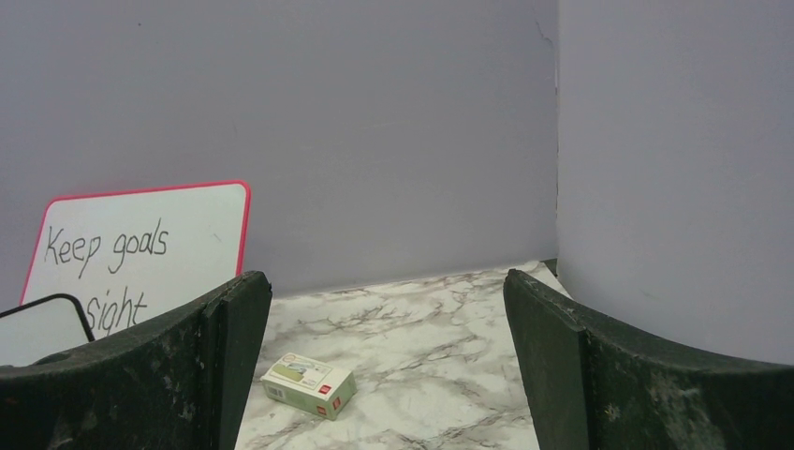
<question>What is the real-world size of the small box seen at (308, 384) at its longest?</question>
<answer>Approximately 11.7 centimeters</answer>
